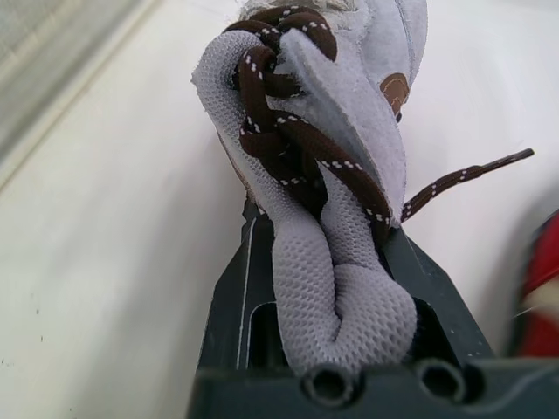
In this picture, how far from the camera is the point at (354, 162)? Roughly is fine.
The camera is 64 mm from the point at (354, 162).
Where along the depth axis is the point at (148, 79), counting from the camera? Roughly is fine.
Roughly 174 mm.
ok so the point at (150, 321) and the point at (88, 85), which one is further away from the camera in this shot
The point at (88, 85) is the farther one.
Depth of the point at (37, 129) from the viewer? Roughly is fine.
It's about 160 mm away.
